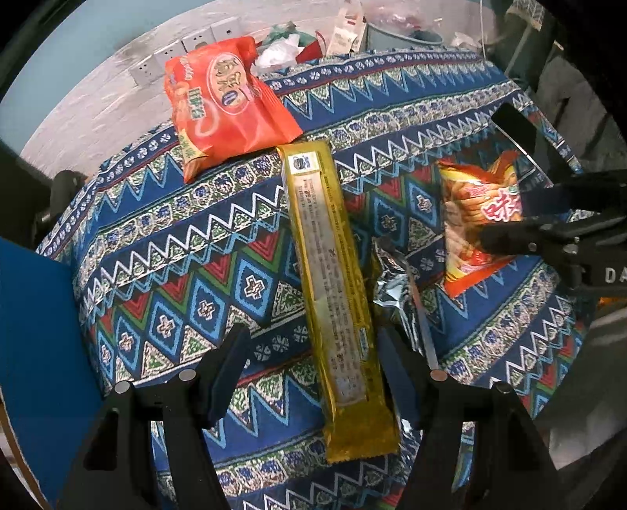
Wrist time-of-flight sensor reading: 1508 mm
### Quick one: depth of the gold packet @ (333, 283) (cm)? Reply in plain English.
From where the picture was taken, the gold packet @ (333, 283) is about 12.4 cm away.

### Is the point at (160, 104) farther from the camera than the point at (302, 309), or is it the other way around? Reply in plain English.
Of the pair the point at (160, 104) and the point at (302, 309), the one farther out is the point at (160, 104).

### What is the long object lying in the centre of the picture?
A long yellow packet

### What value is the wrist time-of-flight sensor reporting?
The wrist time-of-flight sensor is reporting 1508 mm.

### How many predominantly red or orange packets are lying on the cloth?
Two

### what's the real distance the gold packet @ (333, 283) to the point at (302, 309)
I need it in cm. Reply in plain English.
A string stretched from the gold packet @ (333, 283) to the point at (302, 309) would measure 3.8 cm.

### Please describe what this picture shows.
Black robotic grippers are positioned around a table covered with a blue patterned cloth, on which several colourful packets are lying.

### depth from camera for the point at (357, 434)
I need it in cm. Reply in plain English.
The picture puts the point at (357, 434) at a depth of 10.5 cm.

